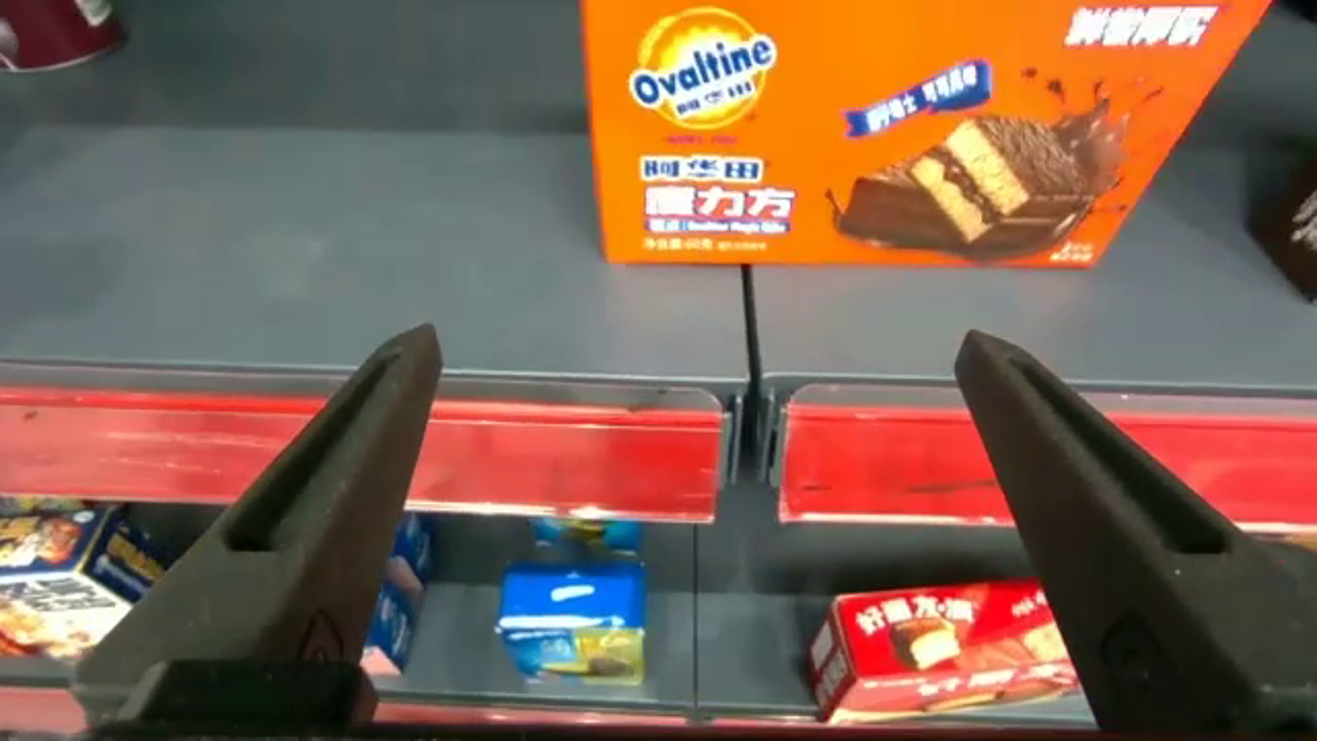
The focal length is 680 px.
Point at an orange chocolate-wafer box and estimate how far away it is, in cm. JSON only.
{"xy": [904, 124], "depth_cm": 20.4}
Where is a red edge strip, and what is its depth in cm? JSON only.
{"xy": [896, 457], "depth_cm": 21.2}
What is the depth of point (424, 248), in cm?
25.6
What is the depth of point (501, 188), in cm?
27.9
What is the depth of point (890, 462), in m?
0.213
